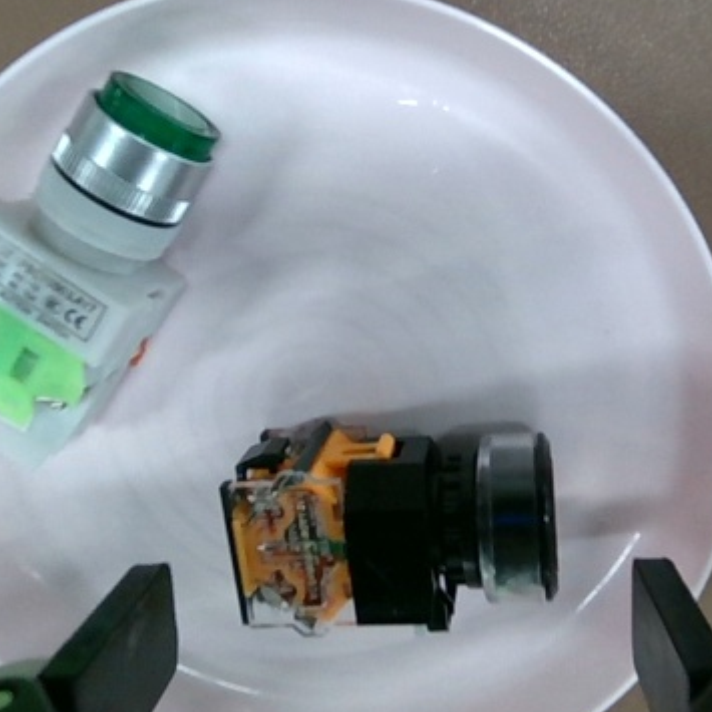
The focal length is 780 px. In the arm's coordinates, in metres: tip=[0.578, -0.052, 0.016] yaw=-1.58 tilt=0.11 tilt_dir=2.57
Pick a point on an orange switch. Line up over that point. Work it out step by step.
Orange switch: pixel (390, 524)
Going straight down, the gripper lands at: (402, 574)
Gap right in the picture ≈ -0.002 m
Gap up in the picture ≈ 0.015 m
Picture right, in the arm's axes = (cos(yaw), sin(yaw)) = (cos(-1.58), sin(-1.58)) = (-0.009, -1.000)
Picture up, in the arm's axes = (-sin(yaw), cos(yaw)) = (1.000, -0.009)
Move = gap right × picture right + gap up × picture up = -0.002 × (-0.009, -1.000) + 0.015 × (1.000, -0.009) = (0.015, 0.002) m
Target = tip + move = (0.578, -0.052) + (0.015, 0.002) = (0.593, -0.050) m
Length of the move = √(0.015² + 0.002²) = 0.015 m
Lined up before the move (within 0.02 m)? 0.015 < 0.02, so yes
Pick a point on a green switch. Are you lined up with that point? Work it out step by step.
Green switch: pixel (57, 289)
Going straight down, the gripper lands at: (402, 574)
Gap right in the picture ≈ -0.064 m
Gap up in the picture ≈ 0.063 m
Picture right, in the arm's axes = (cos(yaw), sin(yaw)) = (cos(-1.58), sin(-1.58)) = (-0.009, -1.000)
Picture up, in the arm's axes = (-sin(yaw), cos(yaw)) = (1.000, -0.009)
Move = gap right × picture right + gap up × picture up = -0.064 × (-0.009, -1.000) + 0.063 × (1.000, -0.009) = (0.064, 0.063) m
Target = tip + move = (0.578, -0.052) + (0.064, 0.063) = (0.642, 0.011) m
Length of the move = √(0.064² + 0.063²) = 0.090 m
Lined up (within 0.02 m)? 0.090 ≥ 0.02, so no
